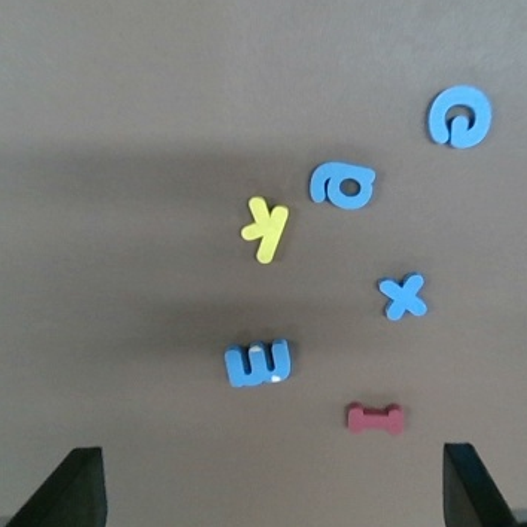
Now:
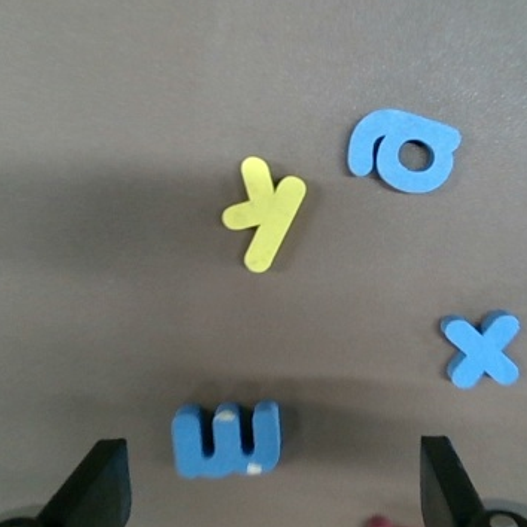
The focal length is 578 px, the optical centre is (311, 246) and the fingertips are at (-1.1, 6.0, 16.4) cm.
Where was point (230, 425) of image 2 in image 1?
[259, 354]
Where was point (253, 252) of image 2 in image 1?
[261, 252]
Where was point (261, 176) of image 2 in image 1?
[261, 208]
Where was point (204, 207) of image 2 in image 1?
[230, 227]
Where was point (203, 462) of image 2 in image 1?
[245, 377]
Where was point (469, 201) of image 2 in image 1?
[385, 210]
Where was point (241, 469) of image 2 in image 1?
[268, 379]
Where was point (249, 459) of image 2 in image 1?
[272, 373]
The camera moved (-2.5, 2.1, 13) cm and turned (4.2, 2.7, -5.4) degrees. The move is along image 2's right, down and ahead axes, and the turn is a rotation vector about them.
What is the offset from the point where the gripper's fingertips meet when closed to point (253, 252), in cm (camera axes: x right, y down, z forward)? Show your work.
Same point in image 1: (261, 252)
Lens distortion: small
Corrected for the turn = (261, 252) rotated by (-4.2, -2.7, 5.4) degrees = (231, 288)
Parallax in y = 288 - 252 = 36 px
Pixels from centre = 288 - 246 = 42 px
Depth = (focal length * move down - pixels from centre * move ahead) / parallax = (578 * 2.1 - 42 * 13) / 36 = (1213.8 - 546) / 36 = 667.8 / 36 = 18.5 cm
Right of the camera = (x - centre x) * depth / focal length = (253 - 311) * 18.5 / 578 = -1.9 cm
Down from the camera = (y - centre y) * depth / focal length = (252 - 246) * 18.5 / 578 = 0.2 cm
Offset = (right, down, depth) - fingertips = (-1.9, 0.2, 18.5) - (-1.1, 6.0, 16.4) = (-0.8, -5.8, 2.1) cm
Between the fingers? no
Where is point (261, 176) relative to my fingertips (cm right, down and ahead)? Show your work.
Same point in image 1: (261, 208)
Lens distortion: small
Corrected for the turn = (261, 208) rotated by (-4.2, -2.7, 5.4) degrees = (235, 244)
Parallax in y = 244 - 176 = 68 px
Pixels from centre = 244 - 246 = -2 px
Depth = (focal length * move down - pixels from centre * move ahead) / parallax = (578 * 2.1 - (-2) * 13) / 68 = (1213.8 - (-26)) / 68 = 1239.8 / 68 = 18.2 cm
Right of the camera = (x - centre x) * depth / focal length = (261 - 311) * 18.2 / 578 = -1.6 cm
Down from the camera = (y - centre y) * depth / focal length = (176 - 246) * 18.2 / 578 = -2.2 cm
Offset = (right, down, depth) - fingertips = (-1.6, -2.2, 18.2) - (-1.1, 6.0, 16.4) = (-0.5, -8.2, 1.8) cm
Between the fingers? no
